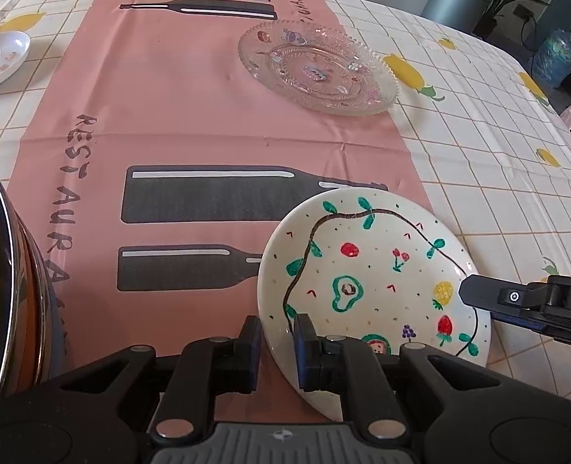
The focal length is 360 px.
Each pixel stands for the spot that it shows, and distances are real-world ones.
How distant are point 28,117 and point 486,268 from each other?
1.143ft

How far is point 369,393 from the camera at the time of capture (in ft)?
0.235

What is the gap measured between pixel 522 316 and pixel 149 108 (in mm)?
266

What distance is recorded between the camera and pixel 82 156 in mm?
197

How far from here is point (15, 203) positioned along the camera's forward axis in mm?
170

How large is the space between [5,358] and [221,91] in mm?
238

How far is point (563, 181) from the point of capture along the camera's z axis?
0.342 meters

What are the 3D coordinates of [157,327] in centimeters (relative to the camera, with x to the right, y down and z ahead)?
(-6.0, 4.5, 15.9)

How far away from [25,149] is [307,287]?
201mm

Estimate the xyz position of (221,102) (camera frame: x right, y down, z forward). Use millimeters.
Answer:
(-46, -94, 249)

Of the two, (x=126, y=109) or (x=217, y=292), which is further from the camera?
(x=126, y=109)

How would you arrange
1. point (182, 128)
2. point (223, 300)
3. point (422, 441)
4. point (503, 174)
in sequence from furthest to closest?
point (503, 174) → point (182, 128) → point (223, 300) → point (422, 441)

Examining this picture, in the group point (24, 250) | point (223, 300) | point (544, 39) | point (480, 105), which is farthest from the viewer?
point (544, 39)

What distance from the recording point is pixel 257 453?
2.08 inches

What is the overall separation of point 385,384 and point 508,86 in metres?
0.542

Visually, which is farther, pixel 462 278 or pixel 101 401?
pixel 462 278

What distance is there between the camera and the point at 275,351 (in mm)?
154

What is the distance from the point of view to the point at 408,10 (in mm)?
1355

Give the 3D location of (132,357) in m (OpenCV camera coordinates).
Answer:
(-0.040, 0.033, 0.084)

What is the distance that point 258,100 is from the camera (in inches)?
10.26

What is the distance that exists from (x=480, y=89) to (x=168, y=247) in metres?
0.424

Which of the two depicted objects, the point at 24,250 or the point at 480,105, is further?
the point at 480,105

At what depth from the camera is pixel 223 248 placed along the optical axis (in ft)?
0.621
